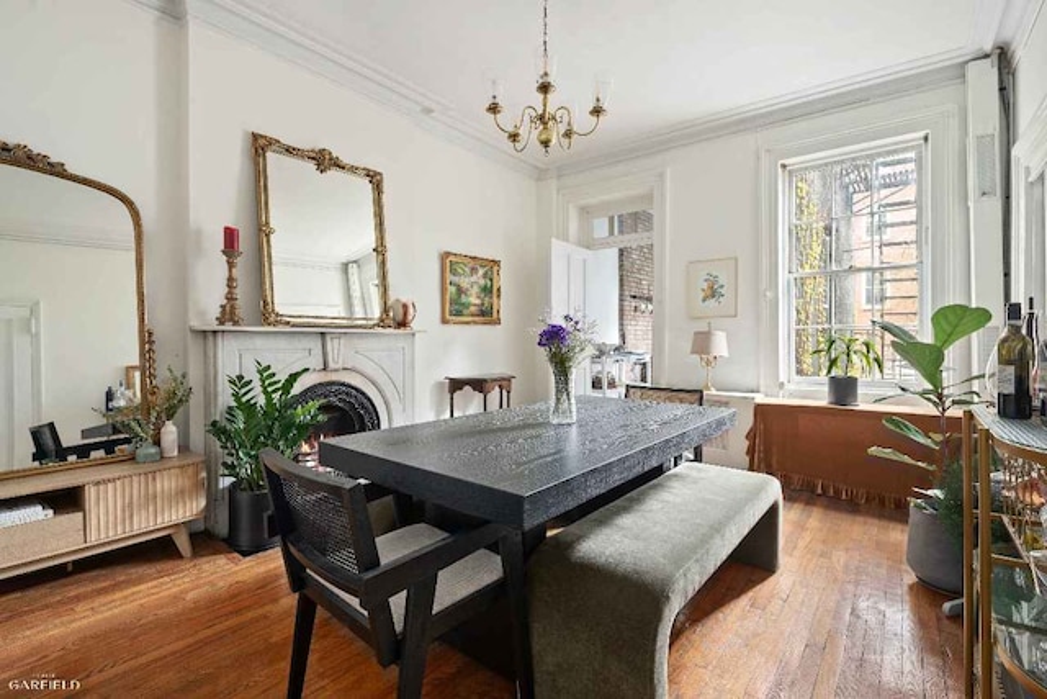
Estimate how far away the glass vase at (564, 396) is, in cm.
227.3
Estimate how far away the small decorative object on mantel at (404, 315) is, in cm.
385.5
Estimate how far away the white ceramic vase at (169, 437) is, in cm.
272.5
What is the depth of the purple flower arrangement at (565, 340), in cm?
215.8
